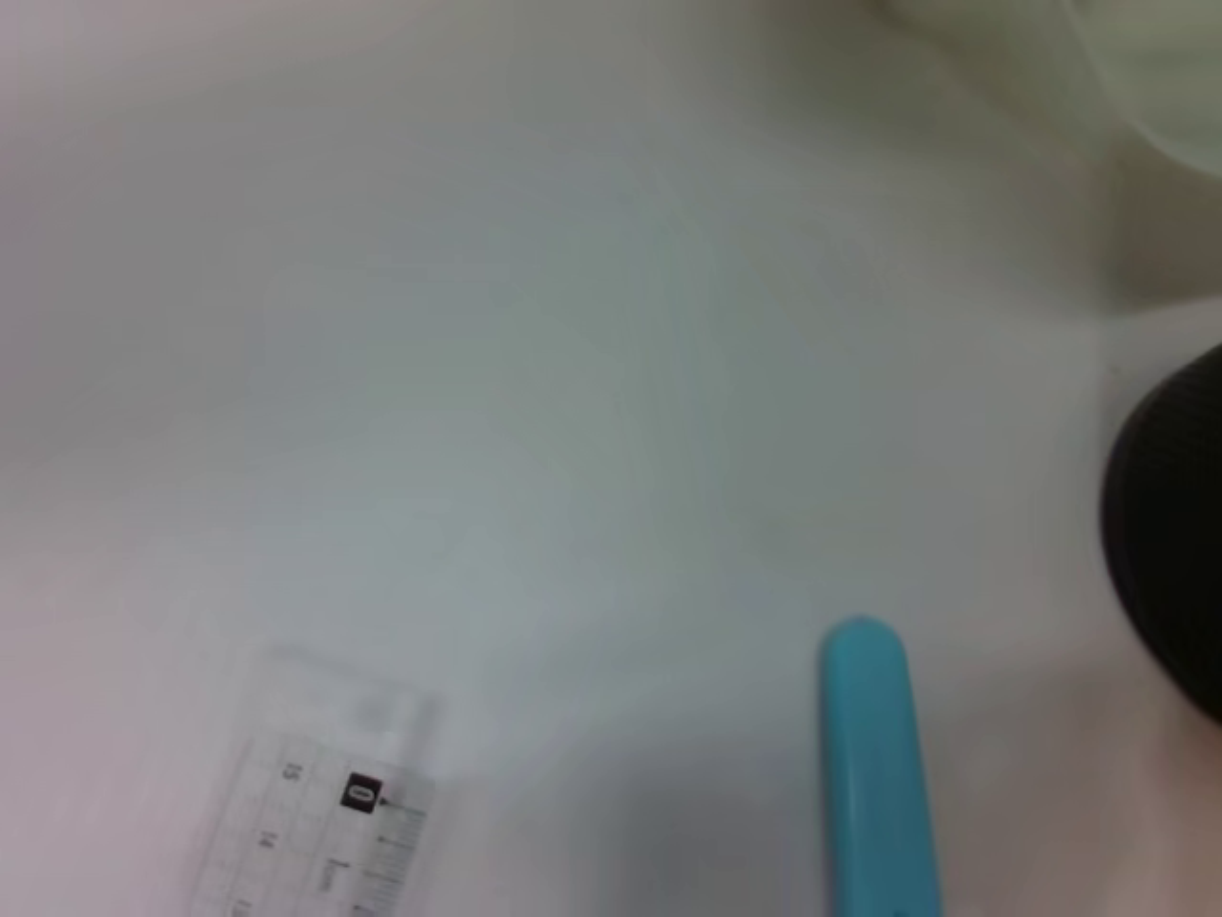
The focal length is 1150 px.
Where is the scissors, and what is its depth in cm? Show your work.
Pixel: (877, 765)
Endpoints: (822, 770), (923, 764)
Apparent span = sqrt((923 - 822)^2 + (770 - 764)^2) = 101 px
Physical span: about 1.7 cm
Distance = focal length * physical span / apparent span = 1150 * 1.7 / 101 = 19.4 cm
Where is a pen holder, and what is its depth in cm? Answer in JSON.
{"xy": [1169, 526], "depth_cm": 20.1}
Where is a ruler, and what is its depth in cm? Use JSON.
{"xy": [316, 810], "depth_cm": 17.4}
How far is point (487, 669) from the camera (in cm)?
19.6
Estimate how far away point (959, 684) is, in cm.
20.5
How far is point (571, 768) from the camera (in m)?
0.19
